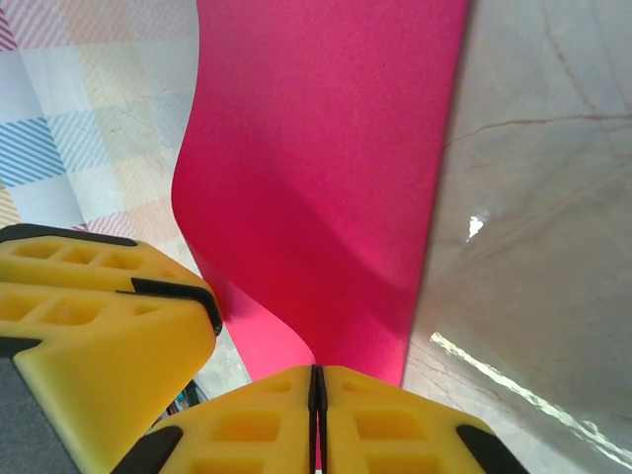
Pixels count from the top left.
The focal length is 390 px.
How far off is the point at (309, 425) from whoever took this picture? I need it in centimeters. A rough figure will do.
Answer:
It's 7 cm away.
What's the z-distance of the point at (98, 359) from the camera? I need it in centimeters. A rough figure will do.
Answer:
Close to 8 cm.
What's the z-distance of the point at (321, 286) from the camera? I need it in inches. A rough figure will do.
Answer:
5 in, roughly.
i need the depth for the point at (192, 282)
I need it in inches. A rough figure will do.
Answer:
That's 4 in.
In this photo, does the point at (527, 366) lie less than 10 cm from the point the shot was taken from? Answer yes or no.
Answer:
yes
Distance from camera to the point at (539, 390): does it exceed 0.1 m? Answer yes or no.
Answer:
no
